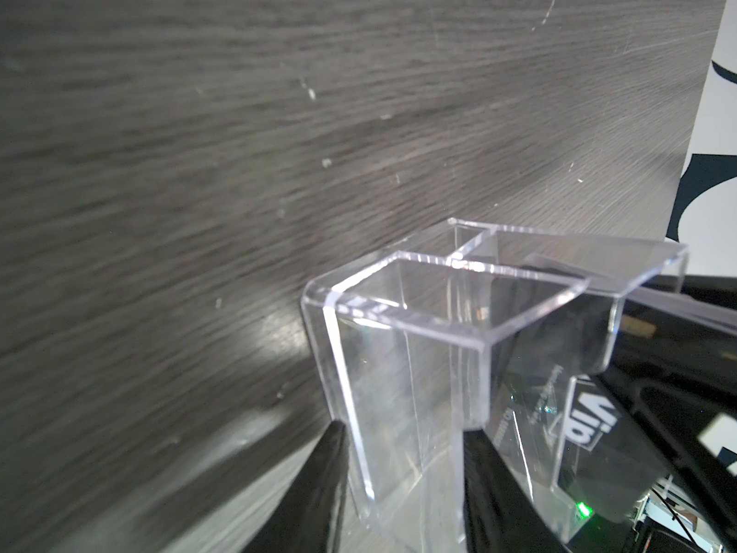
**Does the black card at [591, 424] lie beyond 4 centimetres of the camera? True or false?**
True.

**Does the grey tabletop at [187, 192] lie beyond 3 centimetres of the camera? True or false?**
True.

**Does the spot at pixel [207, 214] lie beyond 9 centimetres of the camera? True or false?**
False.

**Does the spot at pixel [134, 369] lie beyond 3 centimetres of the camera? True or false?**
True.

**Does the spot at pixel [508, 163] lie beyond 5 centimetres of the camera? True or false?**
True.

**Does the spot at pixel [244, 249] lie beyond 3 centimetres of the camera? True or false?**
True.

